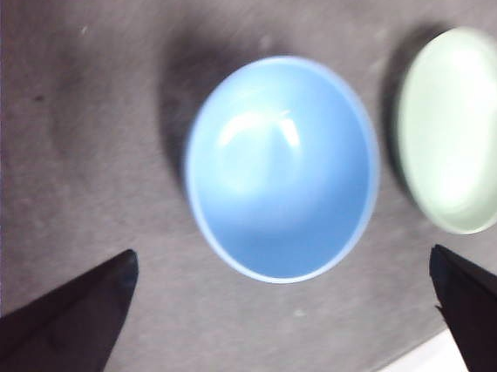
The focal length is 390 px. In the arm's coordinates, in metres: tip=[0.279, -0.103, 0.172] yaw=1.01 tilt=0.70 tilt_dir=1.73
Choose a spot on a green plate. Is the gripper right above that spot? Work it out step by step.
Green plate: pixel (462, 136)
Spot straight below the gripper: (159, 226)
Error right in the image ~ 0.314 m
Error up in the image ~ 0.081 m
Image right, in the arm's axes = (cos(yaw), sin(yaw)) = (cos(1.01), sin(1.01)) = (0.532, 0.847)
Image up, in the arm's axes = (-sin(yaw), cos(yaw)) = (-0.847, 0.532)
Move = error right * image right + error up * image up = 0.314 * (0.532, 0.847) + 0.081 * (-0.847, 0.532) = (0.098, 0.309) m
New position = tip + move = (0.279, -0.103) + (0.098, 0.309) = (0.377, 0.206) m
Distance to move = sqrt(0.098**2 + 0.309**2) = 0.324 m
Lined up (within 0.02 m)? 0.324 >= 0.02, so no
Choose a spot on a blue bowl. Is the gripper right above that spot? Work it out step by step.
Blue bowl: pixel (282, 173)
Spot straight below the gripper: (159, 226)
Error right in the image ~ 0.088 m
Error up in the image ~ 0.035 m
Image right, in the arm's axes = (cos(yaw), sin(yaw)) = (cos(1.01), sin(1.01)) = (0.532, 0.847)
Image up, in the arm's axes = (-sin(yaw), cos(yaw)) = (-0.847, 0.532)
Move = error right * image right + error up * image up = 0.088 * (0.532, 0.847) + 0.035 * (-0.847, 0.532) = (0.017, 0.093) m
New position = tip + move = (0.279, -0.103) + (0.017, 0.093) = (0.296, -0.010) m
Distance to move = sqrt(0.017**2 + 0.093**2) = 0.095 m
Lined up (within 0.02 m)? 0.095 >= 0.02, so no
